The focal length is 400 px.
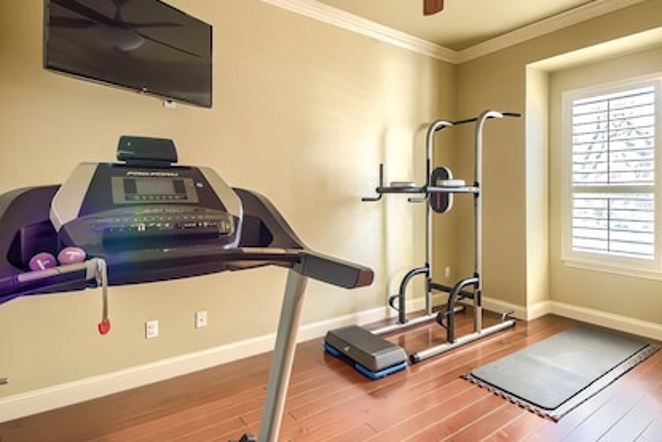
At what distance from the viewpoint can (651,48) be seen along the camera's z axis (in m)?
3.07

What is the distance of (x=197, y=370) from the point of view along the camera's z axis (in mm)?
2957

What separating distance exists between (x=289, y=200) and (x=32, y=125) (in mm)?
1658

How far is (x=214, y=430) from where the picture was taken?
7.47ft

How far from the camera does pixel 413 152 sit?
4.08 m

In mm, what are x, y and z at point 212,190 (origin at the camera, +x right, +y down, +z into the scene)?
(-391, -112, 1396)

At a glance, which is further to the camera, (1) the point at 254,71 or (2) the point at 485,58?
(2) the point at 485,58

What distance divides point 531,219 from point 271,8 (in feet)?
10.1

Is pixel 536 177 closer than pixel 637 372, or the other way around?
pixel 637 372

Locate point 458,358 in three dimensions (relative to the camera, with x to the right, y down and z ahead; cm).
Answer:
(99, 102, 303)

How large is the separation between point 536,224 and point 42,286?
398 centimetres

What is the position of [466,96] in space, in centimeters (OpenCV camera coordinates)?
(157, -143, 427)

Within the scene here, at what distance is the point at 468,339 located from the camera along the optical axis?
3.26m

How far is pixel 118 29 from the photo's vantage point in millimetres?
1937

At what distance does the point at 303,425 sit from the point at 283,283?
3.84 ft

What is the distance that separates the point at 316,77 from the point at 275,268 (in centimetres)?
165

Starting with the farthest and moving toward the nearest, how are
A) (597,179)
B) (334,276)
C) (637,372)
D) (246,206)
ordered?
(597,179)
(637,372)
(246,206)
(334,276)

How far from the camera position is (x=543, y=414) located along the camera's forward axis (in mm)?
2247

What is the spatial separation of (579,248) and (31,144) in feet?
14.6

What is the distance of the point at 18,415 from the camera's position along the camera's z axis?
8.02 feet

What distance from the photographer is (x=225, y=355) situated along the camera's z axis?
3.07 meters

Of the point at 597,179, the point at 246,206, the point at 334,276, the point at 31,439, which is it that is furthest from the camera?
the point at 597,179
